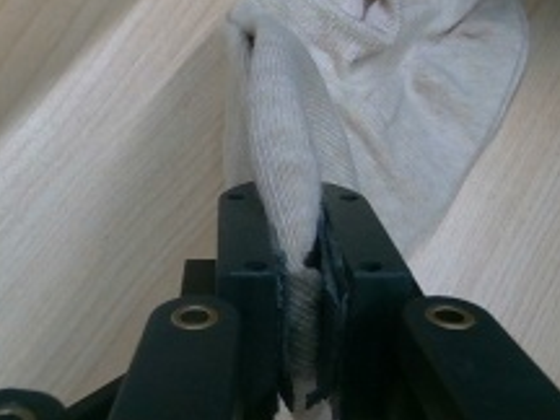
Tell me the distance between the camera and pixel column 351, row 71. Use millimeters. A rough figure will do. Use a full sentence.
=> Pixel column 351, row 71 is at a depth of 184 millimeters.
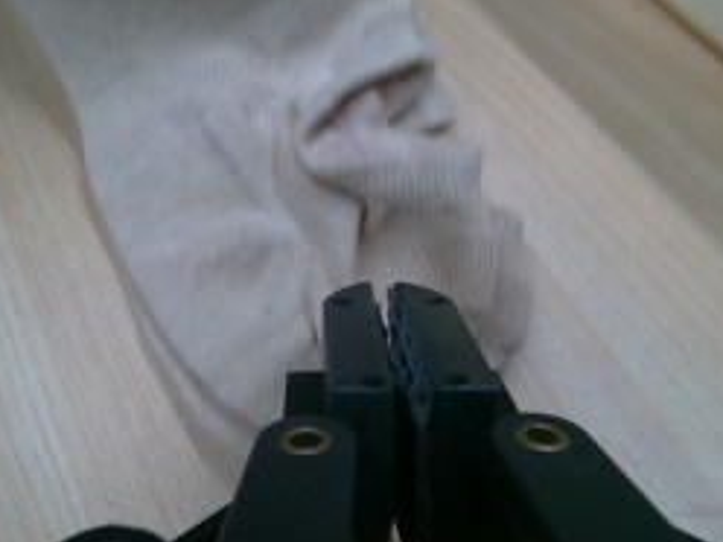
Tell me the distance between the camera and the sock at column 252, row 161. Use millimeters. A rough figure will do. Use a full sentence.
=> The sock at column 252, row 161 is at a depth of 134 millimeters.
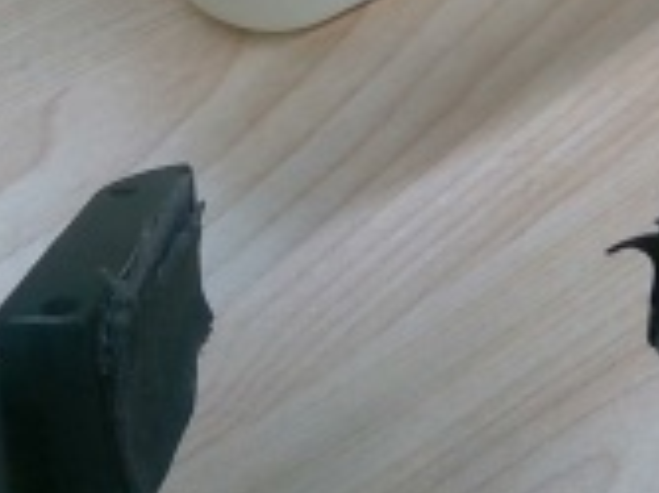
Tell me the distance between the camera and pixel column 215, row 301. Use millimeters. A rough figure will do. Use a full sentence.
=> Pixel column 215, row 301 is at a depth of 175 millimeters.
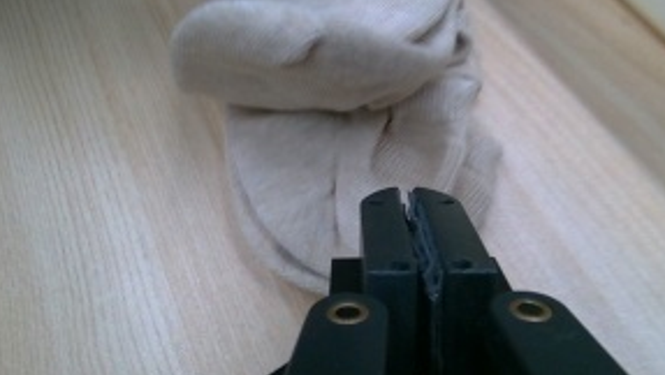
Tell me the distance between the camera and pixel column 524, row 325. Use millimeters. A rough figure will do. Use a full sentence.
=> Pixel column 524, row 325 is at a depth of 59 millimeters.
